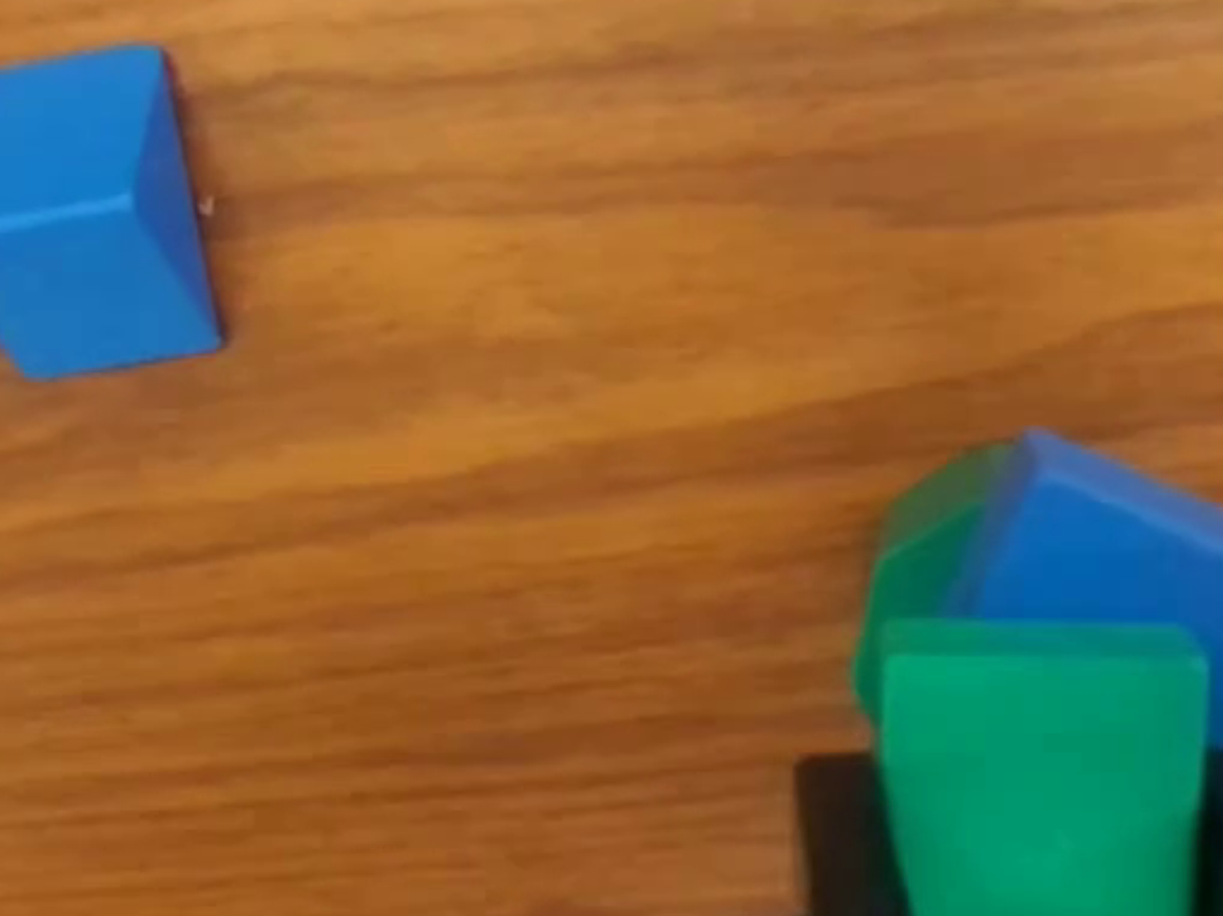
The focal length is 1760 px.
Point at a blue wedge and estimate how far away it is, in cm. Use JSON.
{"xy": [75, 217], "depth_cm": 22.1}
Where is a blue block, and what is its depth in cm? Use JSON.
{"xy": [1132, 570], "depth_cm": 17.5}
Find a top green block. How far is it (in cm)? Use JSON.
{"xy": [1056, 890], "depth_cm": 15.9}
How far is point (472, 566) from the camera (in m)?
0.25
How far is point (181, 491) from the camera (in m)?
0.25
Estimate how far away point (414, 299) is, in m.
0.24
